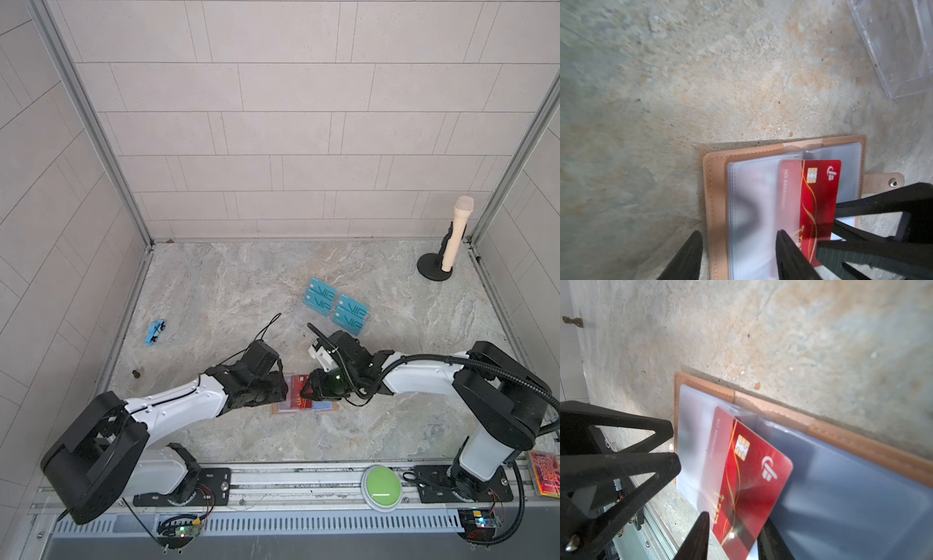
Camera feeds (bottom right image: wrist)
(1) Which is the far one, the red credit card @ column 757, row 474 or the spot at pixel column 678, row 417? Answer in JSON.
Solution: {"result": "spot at pixel column 678, row 417"}
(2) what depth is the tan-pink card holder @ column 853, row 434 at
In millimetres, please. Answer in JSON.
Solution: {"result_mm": 66}
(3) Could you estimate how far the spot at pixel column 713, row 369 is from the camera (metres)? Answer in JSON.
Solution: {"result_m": 0.105}
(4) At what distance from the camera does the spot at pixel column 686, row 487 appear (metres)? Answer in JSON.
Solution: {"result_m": 0.140}
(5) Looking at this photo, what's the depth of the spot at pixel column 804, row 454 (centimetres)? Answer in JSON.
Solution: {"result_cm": 7.6}
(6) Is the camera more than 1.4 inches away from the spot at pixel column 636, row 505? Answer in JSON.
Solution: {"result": true}
